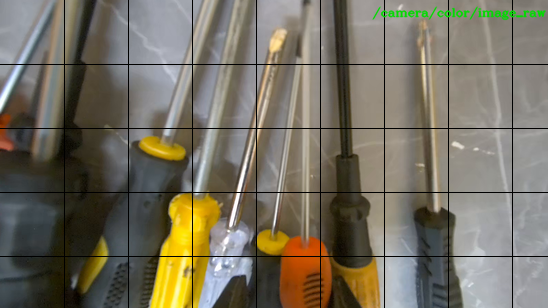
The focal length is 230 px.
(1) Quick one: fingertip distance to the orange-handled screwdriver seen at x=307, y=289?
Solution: approx. 1.9 centimeters
